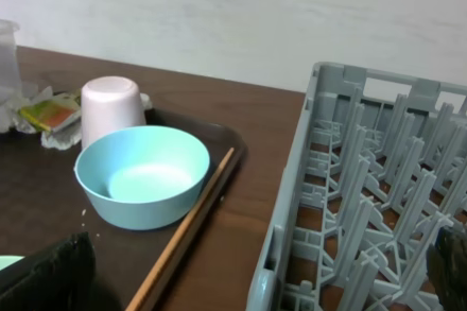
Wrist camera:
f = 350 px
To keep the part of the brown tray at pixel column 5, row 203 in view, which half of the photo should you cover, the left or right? Right
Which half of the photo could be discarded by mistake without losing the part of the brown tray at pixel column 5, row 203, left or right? Right
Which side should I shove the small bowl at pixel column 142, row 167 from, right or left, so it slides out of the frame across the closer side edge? Right
